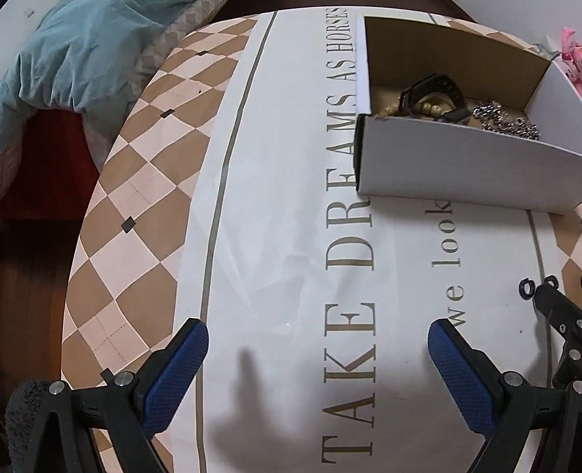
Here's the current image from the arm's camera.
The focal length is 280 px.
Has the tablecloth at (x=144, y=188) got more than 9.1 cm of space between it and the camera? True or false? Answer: true
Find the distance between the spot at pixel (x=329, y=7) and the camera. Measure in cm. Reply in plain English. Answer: Estimated at 29.2 cm.
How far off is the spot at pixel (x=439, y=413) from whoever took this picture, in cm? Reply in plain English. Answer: Estimated at 11.3 cm.
